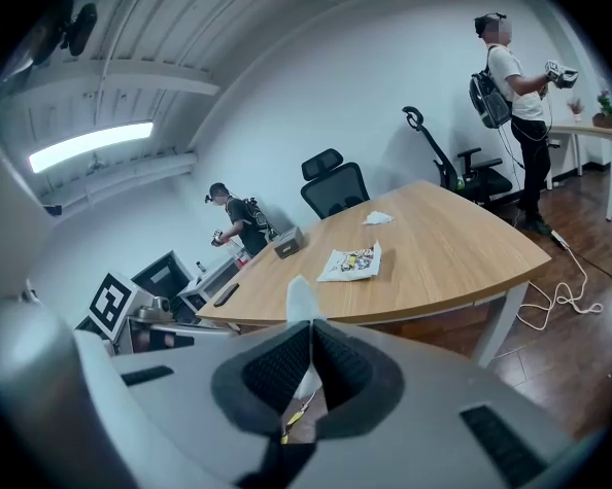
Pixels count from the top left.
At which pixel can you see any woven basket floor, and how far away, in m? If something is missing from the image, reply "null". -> null
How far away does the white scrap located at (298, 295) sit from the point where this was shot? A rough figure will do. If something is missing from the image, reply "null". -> About 0.11 metres
